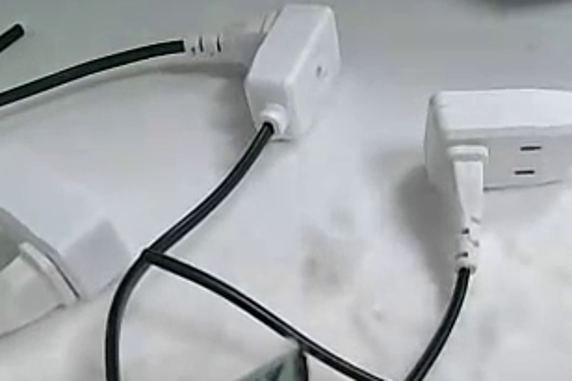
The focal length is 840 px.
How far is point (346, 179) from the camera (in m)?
0.245
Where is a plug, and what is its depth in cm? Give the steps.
Position in the image: (292, 77)
Edges: (256, 50), (331, 87)
Apparent size = √((331 - 256)² + (87 - 50)²) = 84 px
True size ≈ 2.7 cm
Distance from the camera = focal length · true size / apparent size = 840 · 2.7 / 84 = 27.0 cm
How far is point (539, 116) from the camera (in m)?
0.233
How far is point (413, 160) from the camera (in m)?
0.249
